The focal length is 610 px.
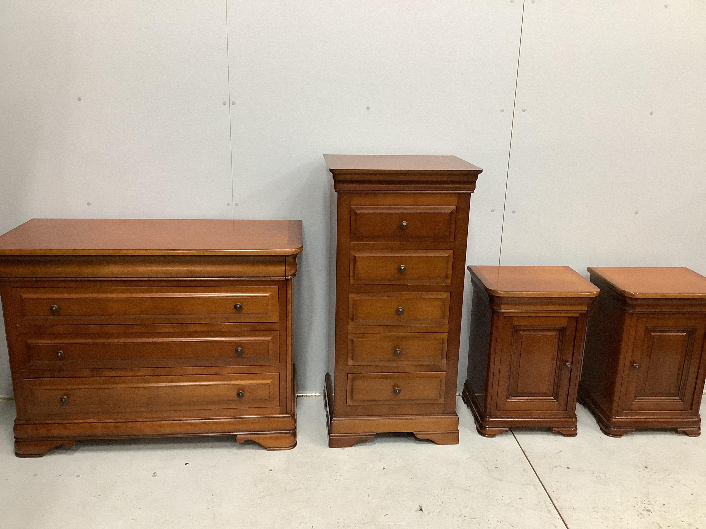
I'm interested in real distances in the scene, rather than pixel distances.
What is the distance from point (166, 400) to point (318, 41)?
5.07 ft

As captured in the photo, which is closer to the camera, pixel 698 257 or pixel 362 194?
pixel 362 194

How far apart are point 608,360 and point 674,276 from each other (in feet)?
1.56

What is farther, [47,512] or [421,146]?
[421,146]

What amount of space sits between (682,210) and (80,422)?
273cm

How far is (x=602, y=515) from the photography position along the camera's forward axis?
208 centimetres

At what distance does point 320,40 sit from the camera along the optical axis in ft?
8.09

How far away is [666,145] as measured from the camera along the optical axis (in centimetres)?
270

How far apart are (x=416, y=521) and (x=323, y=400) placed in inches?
34.6

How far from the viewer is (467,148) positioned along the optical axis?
2.64m

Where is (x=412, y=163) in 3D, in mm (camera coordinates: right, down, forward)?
(227, -389, 2336)

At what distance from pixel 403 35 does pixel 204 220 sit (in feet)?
3.69

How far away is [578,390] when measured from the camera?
2.87m

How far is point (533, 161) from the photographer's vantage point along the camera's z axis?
8.77 feet

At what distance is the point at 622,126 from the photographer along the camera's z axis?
2666mm

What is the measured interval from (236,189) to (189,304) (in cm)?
61

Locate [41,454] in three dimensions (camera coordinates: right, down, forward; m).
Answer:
(-1.19, 0.73, 2.33)

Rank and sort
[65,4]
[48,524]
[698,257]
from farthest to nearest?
[698,257], [65,4], [48,524]

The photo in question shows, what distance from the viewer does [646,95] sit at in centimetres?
263

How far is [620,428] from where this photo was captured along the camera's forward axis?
8.41 feet

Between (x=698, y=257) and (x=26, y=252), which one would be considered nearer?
(x=26, y=252)

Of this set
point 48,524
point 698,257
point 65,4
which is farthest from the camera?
point 698,257

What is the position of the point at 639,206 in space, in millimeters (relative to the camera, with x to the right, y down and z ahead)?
(1307, -263, 2770)
